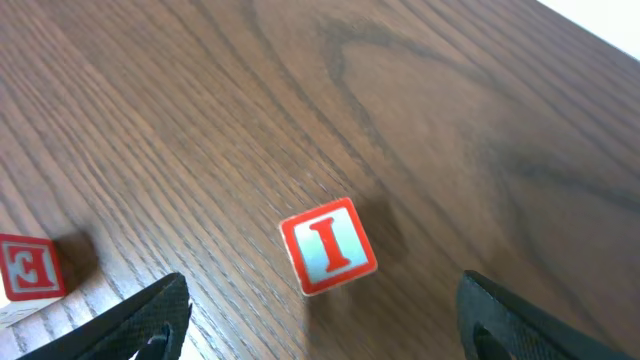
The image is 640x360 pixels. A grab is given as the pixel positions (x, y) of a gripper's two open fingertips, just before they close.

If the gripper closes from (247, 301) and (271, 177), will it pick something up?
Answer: No

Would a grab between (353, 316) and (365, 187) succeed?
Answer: Yes

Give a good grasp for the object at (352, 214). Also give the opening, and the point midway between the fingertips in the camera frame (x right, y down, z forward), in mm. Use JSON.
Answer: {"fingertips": [[270, 269], [384, 227]], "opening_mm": 53, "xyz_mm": [5, 31, 143]}

